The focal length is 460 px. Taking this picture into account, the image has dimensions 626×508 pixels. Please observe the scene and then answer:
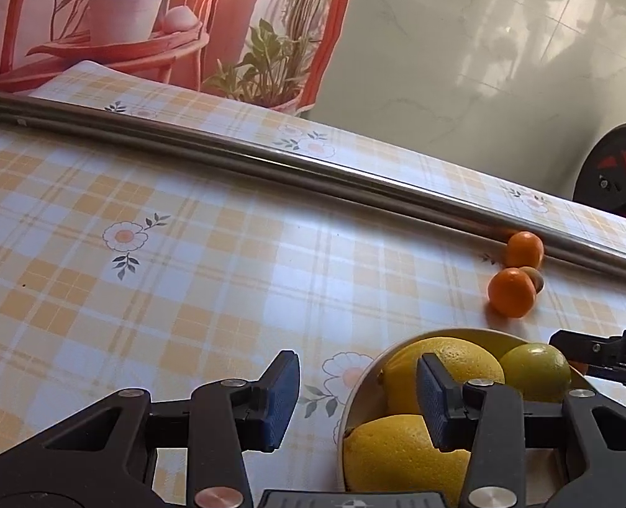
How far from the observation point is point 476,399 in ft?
0.329

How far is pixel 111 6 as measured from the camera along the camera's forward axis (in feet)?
1.878

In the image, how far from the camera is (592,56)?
124.0 centimetres

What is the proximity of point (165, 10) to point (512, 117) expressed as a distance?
1191 mm

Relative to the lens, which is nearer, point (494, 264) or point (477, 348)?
point (477, 348)

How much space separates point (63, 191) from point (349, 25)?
3.868 feet

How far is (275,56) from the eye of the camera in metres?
1.003

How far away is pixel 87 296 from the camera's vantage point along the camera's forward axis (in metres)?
0.250

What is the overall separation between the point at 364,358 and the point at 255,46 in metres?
0.851

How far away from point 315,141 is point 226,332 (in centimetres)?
27.1

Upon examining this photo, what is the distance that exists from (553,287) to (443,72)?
3.791 ft

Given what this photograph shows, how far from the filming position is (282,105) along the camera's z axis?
1.121 metres

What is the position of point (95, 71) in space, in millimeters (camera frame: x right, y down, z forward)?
(-271, -221, 495)

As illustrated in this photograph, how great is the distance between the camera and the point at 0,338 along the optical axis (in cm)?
20.9

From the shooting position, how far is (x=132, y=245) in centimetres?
29.1

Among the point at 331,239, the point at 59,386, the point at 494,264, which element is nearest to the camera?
the point at 59,386

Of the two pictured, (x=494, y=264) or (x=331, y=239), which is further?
(x=494, y=264)

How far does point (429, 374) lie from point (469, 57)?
142.8 centimetres

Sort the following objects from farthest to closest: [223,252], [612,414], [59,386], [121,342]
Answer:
1. [223,252]
2. [121,342]
3. [59,386]
4. [612,414]

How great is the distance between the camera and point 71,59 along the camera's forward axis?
57.6cm

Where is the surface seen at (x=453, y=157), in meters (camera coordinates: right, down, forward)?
(0.481, -0.334, 1.529)

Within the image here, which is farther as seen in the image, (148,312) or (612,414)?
(148,312)

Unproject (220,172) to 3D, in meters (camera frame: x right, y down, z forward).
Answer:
(-0.079, -0.068, 0.382)
